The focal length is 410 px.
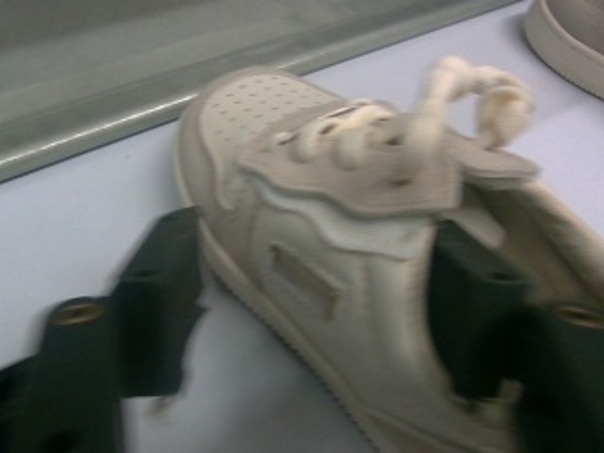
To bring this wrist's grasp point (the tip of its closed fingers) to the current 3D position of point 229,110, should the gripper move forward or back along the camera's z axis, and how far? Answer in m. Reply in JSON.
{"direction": "forward", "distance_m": 0.020}

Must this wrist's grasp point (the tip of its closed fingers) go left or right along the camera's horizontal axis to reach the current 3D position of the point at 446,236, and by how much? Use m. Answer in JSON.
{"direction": "right", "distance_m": 0.028}

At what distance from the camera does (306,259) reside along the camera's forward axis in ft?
0.32

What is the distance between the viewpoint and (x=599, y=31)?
242mm

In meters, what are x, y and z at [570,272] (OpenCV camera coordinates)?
(0.064, 0.011, 0.104)

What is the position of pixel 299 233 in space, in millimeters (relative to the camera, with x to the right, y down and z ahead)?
(-1, 2, 97)

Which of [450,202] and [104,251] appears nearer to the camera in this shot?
[450,202]

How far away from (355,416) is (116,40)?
7.92 inches

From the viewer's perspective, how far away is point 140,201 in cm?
15.3

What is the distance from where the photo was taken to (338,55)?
0.725ft

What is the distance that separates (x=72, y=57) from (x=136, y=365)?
6.99 inches

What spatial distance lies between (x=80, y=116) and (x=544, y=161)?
0.695 ft

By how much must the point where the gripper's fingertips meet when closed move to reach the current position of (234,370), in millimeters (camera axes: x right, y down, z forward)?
(-20, 37, 10)

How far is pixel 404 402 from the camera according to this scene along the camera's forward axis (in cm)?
8.7

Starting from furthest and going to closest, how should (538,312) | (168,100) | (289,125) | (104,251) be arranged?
1. (168,100)
2. (104,251)
3. (289,125)
4. (538,312)

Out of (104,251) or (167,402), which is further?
(104,251)

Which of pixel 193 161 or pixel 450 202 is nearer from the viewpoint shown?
pixel 450 202

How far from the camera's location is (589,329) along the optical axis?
2.66 inches

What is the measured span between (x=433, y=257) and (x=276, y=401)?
70 millimetres

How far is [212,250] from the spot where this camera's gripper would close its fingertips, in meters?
0.03

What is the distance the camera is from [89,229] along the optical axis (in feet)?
0.47

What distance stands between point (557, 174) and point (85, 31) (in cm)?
24.0

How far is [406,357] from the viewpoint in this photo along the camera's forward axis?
8.0 centimetres

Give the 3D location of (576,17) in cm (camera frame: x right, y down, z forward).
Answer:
(15.6, -11.9, 24.8)

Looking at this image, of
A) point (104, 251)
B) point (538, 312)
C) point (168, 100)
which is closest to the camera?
point (538, 312)

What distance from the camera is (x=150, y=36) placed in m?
0.20
